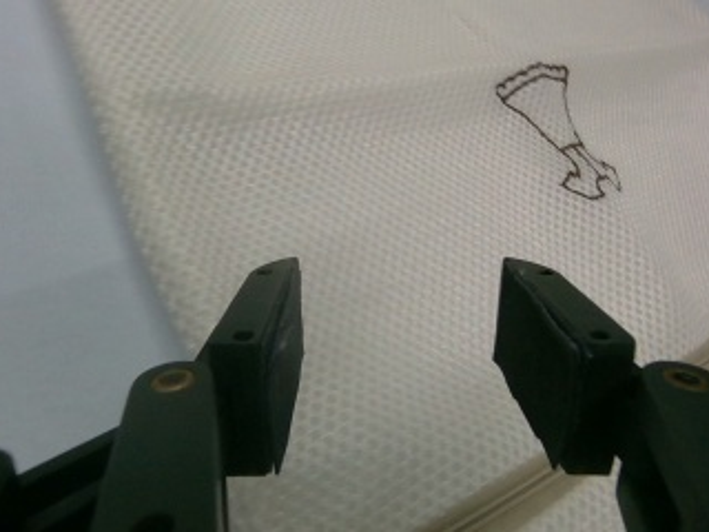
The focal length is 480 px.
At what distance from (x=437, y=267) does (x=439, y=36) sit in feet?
0.398

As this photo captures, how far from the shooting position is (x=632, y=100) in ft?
0.855

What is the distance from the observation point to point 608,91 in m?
0.256

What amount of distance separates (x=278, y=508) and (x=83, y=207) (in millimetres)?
107

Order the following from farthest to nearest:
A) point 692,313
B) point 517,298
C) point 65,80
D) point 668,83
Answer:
point 668,83 → point 692,313 → point 65,80 → point 517,298

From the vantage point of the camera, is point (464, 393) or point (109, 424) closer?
point (109, 424)

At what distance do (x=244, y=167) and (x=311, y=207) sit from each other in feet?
0.089

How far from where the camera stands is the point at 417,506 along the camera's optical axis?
14.4cm

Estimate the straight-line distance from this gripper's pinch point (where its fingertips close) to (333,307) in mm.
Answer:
51

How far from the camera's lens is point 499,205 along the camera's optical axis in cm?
20.1

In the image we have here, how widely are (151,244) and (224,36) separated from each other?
0.306 ft

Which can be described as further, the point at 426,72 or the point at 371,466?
the point at 426,72

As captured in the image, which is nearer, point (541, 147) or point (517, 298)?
point (517, 298)

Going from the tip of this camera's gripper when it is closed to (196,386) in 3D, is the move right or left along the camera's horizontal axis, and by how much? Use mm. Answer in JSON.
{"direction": "left", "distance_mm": 32}

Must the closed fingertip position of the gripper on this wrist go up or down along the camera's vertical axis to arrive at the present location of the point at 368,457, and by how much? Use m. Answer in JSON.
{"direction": "down", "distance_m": 0.050}

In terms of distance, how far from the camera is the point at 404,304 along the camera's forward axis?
0.560 feet

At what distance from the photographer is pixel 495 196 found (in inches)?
7.96

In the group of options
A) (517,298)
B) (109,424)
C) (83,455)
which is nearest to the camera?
(83,455)

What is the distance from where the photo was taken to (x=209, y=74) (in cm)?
17.7

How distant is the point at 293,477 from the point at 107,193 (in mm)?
104

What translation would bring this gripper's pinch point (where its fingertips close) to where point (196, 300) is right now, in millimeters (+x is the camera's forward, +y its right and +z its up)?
(32, -58, -3)

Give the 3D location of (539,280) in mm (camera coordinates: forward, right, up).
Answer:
(90, 35, -3)

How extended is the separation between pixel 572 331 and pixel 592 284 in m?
0.142

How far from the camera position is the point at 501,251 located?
191 mm

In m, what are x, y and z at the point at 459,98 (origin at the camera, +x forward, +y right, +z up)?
(0.218, 0.048, 0.076)

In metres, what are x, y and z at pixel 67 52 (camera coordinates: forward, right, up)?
(0.167, -0.100, 0.075)

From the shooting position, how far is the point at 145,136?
0.161 metres
